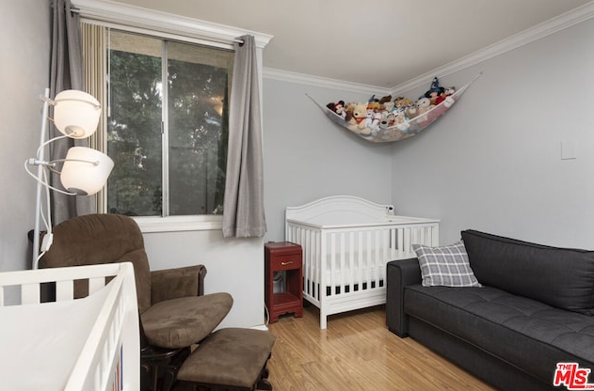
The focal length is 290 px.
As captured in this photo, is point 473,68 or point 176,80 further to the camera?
point 473,68

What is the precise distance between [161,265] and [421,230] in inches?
97.0

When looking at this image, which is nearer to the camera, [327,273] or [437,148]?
[327,273]

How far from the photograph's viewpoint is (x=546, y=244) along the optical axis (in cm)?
229

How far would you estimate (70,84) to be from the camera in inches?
73.5

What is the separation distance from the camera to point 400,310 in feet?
7.60

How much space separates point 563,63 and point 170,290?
3.32m

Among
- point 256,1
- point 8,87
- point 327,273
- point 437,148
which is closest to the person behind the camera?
point 8,87

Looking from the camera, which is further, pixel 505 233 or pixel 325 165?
pixel 325 165

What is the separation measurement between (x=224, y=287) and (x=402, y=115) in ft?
8.24

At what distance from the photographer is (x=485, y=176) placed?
2.71 m

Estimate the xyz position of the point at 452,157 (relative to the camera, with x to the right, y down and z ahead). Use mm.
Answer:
(1624, -398, 3031)

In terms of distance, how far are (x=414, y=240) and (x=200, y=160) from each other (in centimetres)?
220

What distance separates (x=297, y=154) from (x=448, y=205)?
170cm

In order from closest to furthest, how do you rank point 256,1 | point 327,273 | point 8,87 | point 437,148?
point 8,87, point 256,1, point 327,273, point 437,148

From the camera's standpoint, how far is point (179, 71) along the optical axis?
232 cm

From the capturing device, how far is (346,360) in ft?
6.58

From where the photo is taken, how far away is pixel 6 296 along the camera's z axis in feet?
3.95

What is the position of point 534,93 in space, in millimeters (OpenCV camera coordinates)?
(1937, -833, 2368)

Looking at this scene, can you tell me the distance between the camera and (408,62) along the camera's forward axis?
2979 mm

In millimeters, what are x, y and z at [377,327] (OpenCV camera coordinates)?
(702, 1146, 2508)

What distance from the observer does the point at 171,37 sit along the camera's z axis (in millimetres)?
2243

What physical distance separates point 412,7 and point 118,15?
81.8 inches
